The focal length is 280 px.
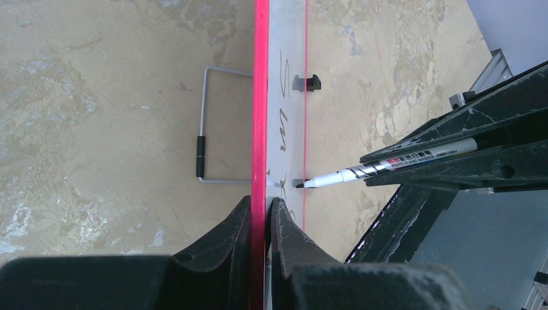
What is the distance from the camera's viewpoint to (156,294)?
3.1 cm

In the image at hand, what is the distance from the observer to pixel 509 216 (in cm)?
67.7

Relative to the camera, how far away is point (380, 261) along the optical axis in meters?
0.490

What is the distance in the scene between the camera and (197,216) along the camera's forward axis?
14.20 inches

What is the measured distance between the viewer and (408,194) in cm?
52.8

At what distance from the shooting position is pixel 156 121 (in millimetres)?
341

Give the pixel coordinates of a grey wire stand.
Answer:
[201, 154]

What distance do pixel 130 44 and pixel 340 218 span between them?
0.390 m

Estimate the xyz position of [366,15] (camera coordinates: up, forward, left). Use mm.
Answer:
(255, 494, -157)

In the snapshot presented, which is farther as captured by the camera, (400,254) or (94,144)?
(400,254)

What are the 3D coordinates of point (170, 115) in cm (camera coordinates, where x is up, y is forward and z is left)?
(5.2, 34.7, 13.6)

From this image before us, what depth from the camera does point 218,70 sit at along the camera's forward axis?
14.75 inches

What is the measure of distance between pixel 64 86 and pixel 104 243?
0.180 metres

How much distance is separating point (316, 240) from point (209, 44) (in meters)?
0.330

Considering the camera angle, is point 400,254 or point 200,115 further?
point 400,254

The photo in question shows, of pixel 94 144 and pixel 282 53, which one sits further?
pixel 94 144

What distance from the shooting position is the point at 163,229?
1.122 feet

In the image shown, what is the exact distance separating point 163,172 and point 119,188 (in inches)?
2.04
